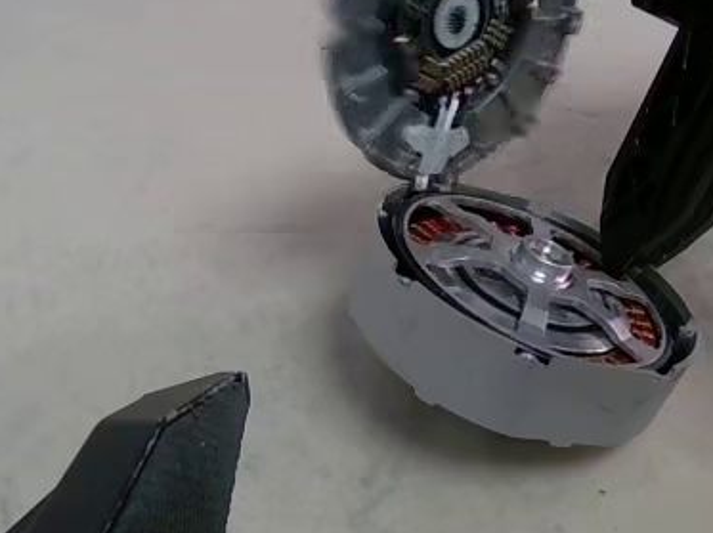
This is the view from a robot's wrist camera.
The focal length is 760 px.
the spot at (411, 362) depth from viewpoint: 176 mm
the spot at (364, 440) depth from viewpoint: 191 mm
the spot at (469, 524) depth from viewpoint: 173 mm
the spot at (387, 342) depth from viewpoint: 181 mm
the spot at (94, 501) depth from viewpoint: 66 mm
